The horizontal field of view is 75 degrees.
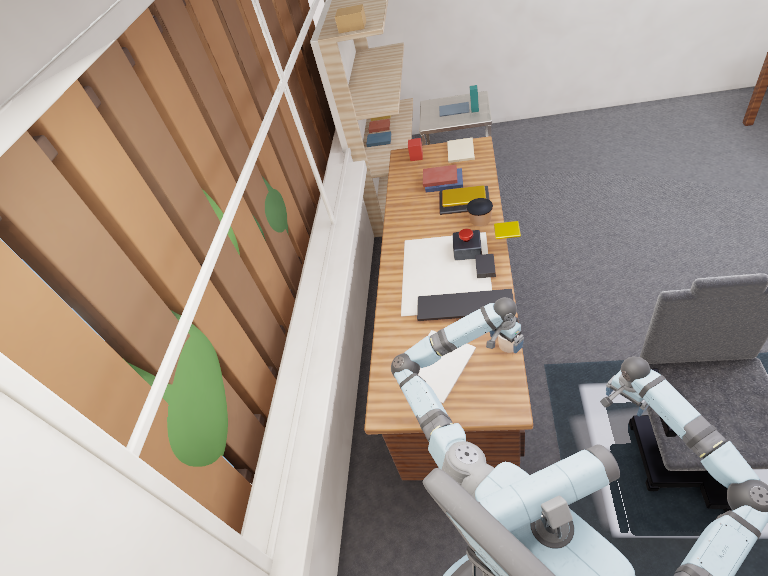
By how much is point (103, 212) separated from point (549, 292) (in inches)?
102.62

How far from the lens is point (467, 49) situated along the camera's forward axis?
419.9 cm

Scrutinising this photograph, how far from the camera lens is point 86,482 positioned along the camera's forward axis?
0.973 metres

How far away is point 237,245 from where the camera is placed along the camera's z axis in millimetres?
2294

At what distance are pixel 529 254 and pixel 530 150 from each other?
1251mm

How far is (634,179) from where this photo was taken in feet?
12.498

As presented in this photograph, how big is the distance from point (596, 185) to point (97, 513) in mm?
3798

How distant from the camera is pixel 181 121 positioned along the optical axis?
1895 millimetres

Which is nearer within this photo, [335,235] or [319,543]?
[319,543]

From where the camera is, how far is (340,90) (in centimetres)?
306.2

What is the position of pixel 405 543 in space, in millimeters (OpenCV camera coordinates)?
(103, 1229, 2425)

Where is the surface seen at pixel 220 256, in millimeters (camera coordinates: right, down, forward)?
(-680, -131, 2097)

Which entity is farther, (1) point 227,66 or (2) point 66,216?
(1) point 227,66

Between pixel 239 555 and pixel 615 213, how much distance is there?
3.250 meters

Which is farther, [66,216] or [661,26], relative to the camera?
[661,26]

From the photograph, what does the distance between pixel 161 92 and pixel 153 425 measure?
114.4 centimetres

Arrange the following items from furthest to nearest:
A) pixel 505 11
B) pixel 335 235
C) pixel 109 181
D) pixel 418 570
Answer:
pixel 505 11
pixel 335 235
pixel 418 570
pixel 109 181

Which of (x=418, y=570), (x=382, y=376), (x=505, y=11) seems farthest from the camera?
(x=505, y=11)

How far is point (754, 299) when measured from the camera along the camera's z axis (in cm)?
192.2

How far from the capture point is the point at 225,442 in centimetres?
200.1

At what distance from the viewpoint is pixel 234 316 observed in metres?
2.267

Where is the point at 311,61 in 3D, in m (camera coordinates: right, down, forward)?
(-0.520, -1.624, 3.615)

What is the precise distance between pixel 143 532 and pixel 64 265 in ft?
2.271
